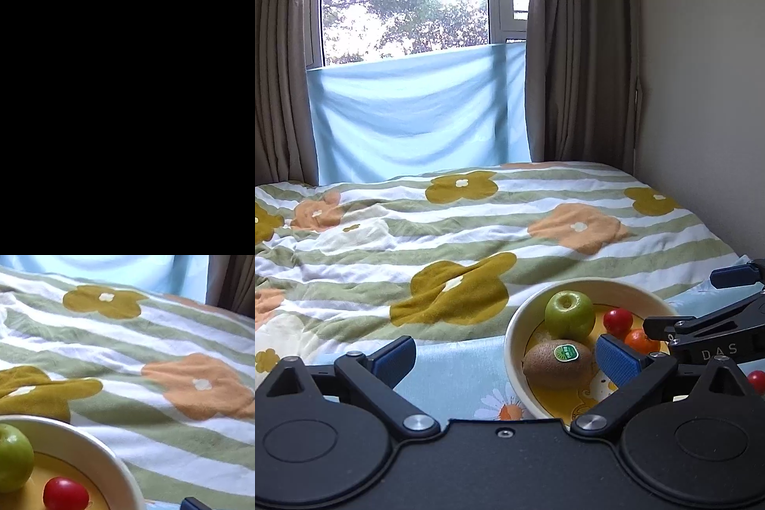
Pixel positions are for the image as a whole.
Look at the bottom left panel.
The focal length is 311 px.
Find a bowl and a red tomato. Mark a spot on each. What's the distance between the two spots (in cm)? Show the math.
Bowl: at (135, 504), depth ~ 22.1 cm
Red tomato: at (65, 495), depth ~ 22.8 cm
Difference in the image plane ~ 5.2 cm
Depth difference = 22.8 - 22.1 = 0.7 cm
Straight-line distance = sqrt(difference in the image plane**2 + depth difference**2) = sqrt(5.2**2 + 0.7**2) = 5.2 cm
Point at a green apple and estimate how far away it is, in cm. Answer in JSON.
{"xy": [2, 458], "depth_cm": 22.4}
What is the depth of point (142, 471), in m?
0.512
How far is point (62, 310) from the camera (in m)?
0.909
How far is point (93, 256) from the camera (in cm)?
129.2
